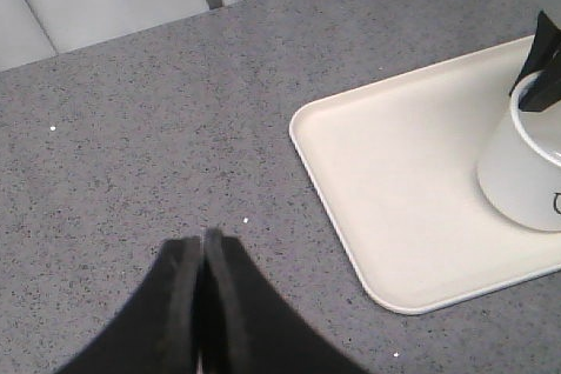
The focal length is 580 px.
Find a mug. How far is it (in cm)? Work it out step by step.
Pixel: (527, 161)
Edges: (526, 78), (526, 226)
Size in pixels = 226 - 78 = 148 px
Real size ≈ 10.7 cm
Distance from the camera = focal length · real size / size in pixels = 580 · 10.7 / 148 = 41.9 cm
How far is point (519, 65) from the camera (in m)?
0.54
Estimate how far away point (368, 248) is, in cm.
45.5
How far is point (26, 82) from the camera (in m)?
0.67
